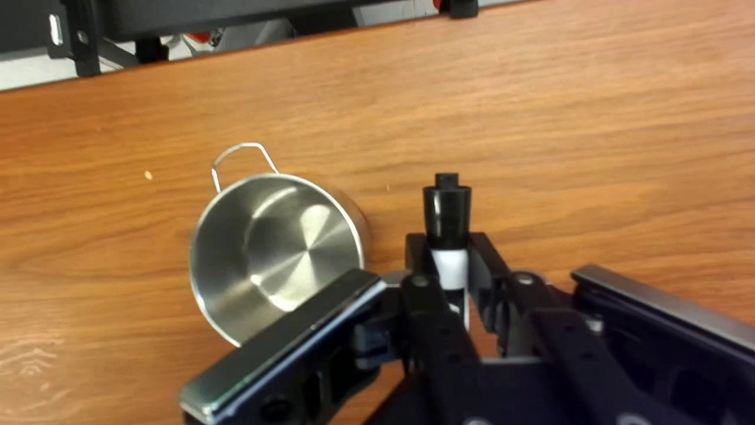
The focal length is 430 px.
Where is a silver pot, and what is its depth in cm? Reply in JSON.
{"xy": [281, 235], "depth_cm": 30.1}
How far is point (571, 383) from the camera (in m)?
0.080
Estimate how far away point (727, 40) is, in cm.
26.7
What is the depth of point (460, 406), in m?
0.074
